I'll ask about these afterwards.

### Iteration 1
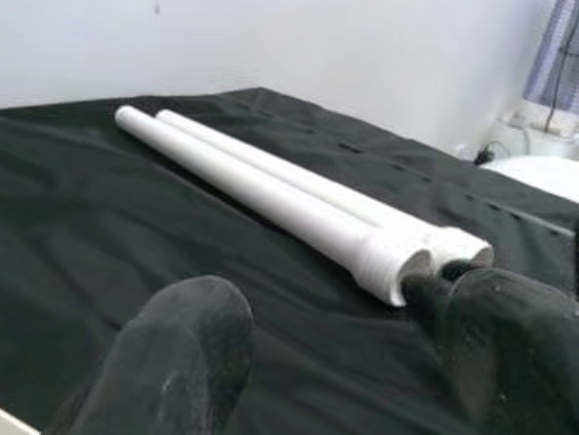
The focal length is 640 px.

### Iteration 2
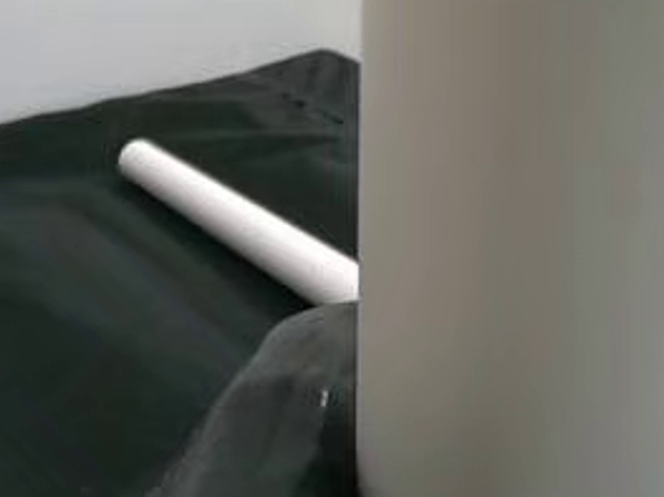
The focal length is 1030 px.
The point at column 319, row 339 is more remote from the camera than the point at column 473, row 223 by 2.4 centimetres.
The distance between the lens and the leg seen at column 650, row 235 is 5.1 centimetres.
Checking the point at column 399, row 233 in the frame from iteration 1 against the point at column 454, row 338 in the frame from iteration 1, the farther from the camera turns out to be the point at column 399, row 233 in the frame from iteration 1.
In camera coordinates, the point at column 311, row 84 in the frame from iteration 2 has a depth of 79.1 centimetres.
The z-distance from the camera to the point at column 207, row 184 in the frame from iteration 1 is 60.5 centimetres.
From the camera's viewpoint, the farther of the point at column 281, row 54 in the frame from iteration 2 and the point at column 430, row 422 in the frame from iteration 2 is the point at column 281, row 54 in the frame from iteration 2.
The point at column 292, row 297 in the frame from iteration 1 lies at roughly 46.4 centimetres from the camera.
